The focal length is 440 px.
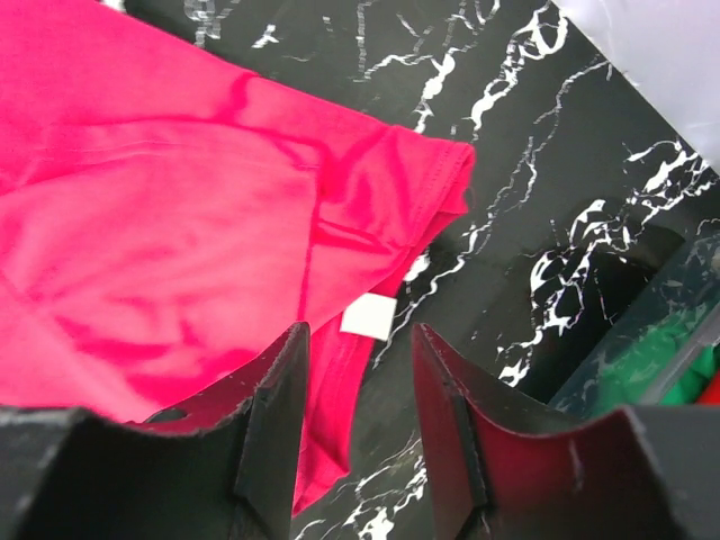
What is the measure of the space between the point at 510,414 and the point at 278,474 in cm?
5.3

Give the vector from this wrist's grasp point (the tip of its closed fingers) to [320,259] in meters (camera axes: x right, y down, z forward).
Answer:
(-0.024, -0.029, 0.112)

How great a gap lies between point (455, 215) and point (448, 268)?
3.5 centimetres

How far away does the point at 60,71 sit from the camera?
0.222 meters

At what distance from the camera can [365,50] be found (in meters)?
0.257

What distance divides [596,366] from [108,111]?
340 mm

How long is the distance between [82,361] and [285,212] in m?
0.142

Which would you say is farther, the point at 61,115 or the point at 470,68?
the point at 470,68

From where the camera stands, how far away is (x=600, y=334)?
1.036 feet

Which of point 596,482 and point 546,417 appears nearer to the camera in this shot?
point 596,482

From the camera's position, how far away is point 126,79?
9.01 inches

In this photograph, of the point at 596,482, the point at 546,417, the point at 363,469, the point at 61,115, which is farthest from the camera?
the point at 363,469

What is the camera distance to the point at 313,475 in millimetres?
275

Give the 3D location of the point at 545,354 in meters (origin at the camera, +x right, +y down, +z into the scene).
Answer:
(0.128, 0.057, 0.310)

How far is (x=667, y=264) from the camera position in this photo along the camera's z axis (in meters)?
0.307

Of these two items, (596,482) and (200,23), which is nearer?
(596,482)

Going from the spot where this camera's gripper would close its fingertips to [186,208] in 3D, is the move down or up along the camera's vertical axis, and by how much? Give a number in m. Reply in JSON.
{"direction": "up", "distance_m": 0.056}

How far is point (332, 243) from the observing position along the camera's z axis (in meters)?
0.259

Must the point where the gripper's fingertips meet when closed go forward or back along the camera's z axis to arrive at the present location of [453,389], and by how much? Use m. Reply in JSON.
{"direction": "back", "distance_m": 0.060}

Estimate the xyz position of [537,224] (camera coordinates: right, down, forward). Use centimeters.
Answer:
(11.5, -3.4, 29.4)

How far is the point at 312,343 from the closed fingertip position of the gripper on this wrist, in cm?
12.6

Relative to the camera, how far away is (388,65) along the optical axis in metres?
0.261

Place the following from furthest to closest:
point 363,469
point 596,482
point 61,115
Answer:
point 363,469 → point 61,115 → point 596,482

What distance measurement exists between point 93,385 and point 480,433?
0.826 ft

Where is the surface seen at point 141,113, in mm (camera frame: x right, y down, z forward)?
(-119, -86, 233)

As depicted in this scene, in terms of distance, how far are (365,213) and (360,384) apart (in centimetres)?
11.2

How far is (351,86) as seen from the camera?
0.259m
